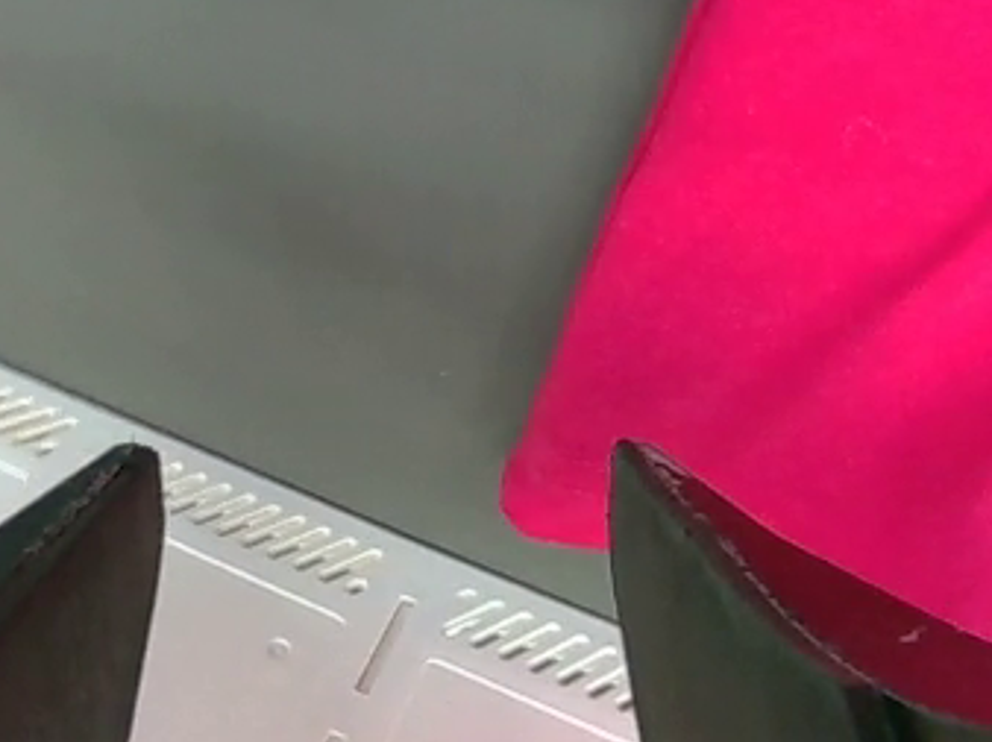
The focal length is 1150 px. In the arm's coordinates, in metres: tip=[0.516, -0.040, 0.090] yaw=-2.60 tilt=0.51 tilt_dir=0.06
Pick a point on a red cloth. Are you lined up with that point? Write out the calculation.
Red cloth: pixel (940, 283)
Where the gripper would land: (554, 234)
Error right in the picture ≈ 0.060 m
Error up in the picture ≈ 0.008 m (measured parallel to the ground, though from here the point appears below the landing spot)
Picture right, in the arm's axes = (cos(yaw), sin(yaw)) = (cos(-2.60), sin(-2.60)) = (-0.857, -0.516)
Picture up, in the arm's axes = (-sin(yaw), cos(yaw)) = (0.516, -0.857)
Move = error right × picture right + error up × picture up = 0.060 × (-0.857, -0.516) + 0.008 × (0.516, -0.857) = (-0.047, -0.038) m
New position = tip + move = (0.516, -0.040) + (-0.047, -0.038) = (0.469, -0.078) m
Distance to move = √((-0.047)² + (-0.038)²) = 0.060 m
Lined up (within 0.02 m)? 0.060 ≥ 0.02, so no
